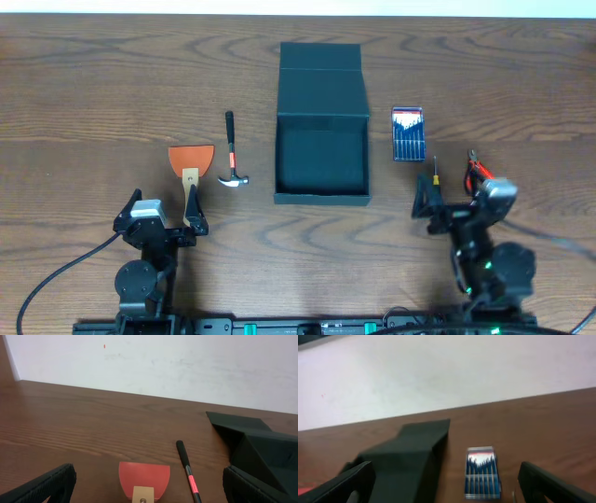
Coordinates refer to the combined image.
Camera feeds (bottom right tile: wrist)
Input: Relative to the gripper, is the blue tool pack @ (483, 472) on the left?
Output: No
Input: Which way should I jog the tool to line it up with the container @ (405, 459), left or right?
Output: left
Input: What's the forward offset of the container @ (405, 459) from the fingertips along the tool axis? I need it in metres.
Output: 0.219
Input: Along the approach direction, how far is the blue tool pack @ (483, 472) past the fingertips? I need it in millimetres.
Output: 186
